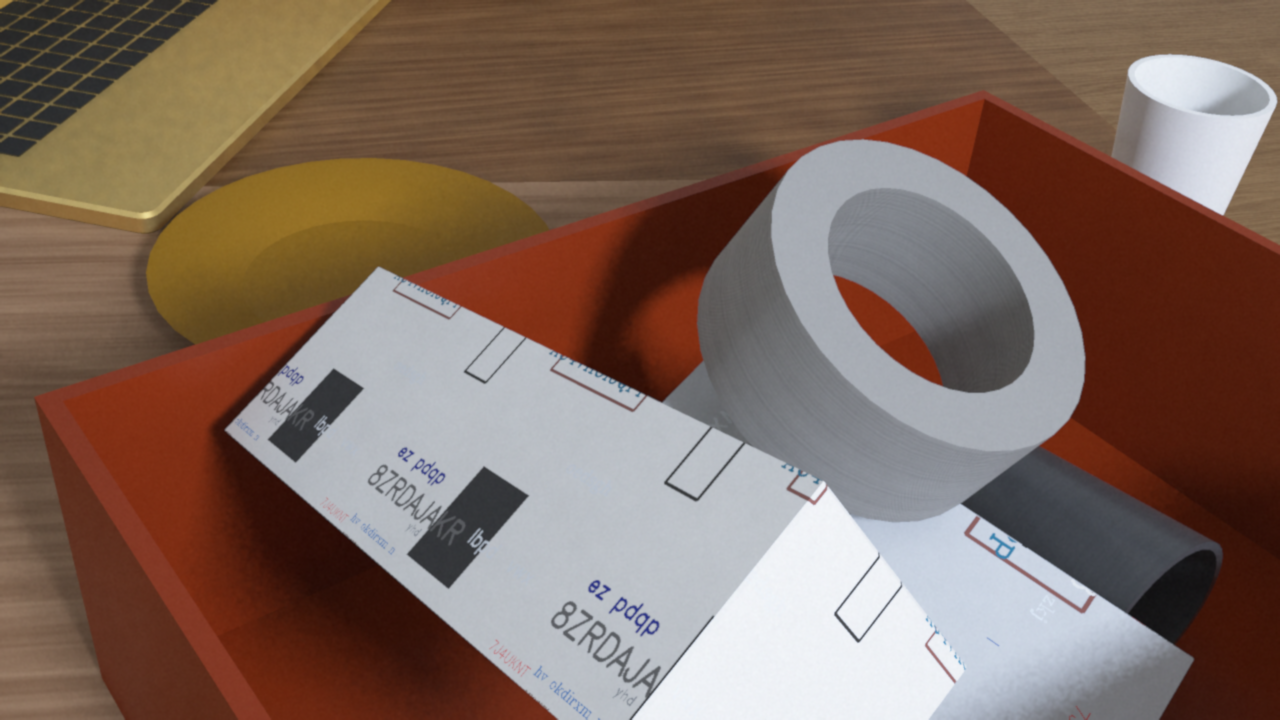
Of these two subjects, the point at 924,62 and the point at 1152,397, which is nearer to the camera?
the point at 1152,397

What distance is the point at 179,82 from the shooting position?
795mm

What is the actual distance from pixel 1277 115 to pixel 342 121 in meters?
2.656

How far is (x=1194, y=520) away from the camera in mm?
568

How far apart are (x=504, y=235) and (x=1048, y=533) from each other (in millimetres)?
318

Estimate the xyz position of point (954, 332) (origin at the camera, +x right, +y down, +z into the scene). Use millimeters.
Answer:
(108, -9, 482)

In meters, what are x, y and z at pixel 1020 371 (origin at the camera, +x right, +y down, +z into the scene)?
(0.118, 0.004, 0.438)

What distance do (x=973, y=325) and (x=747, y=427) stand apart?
96 millimetres

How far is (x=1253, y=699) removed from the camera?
0.494 metres

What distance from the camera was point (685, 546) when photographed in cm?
28.5

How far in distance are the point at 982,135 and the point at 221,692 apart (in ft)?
1.351

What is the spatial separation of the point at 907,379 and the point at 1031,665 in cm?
9.8

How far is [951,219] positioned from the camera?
46.4cm

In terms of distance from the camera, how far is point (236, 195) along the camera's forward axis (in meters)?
0.695

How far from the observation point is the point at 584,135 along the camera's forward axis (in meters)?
0.804

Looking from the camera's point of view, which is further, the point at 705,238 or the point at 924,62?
the point at 924,62

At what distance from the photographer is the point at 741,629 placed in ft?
0.894

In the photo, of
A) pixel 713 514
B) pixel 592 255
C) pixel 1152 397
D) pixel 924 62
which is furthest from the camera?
pixel 924 62

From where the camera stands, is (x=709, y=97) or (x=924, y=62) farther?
(x=924, y=62)

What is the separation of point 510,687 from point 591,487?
18.6cm

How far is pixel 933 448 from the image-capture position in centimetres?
40.5

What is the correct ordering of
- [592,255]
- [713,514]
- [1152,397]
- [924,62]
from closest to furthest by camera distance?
[713,514], [592,255], [1152,397], [924,62]

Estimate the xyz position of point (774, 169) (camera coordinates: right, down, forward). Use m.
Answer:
(0.051, -0.073, 0.538)
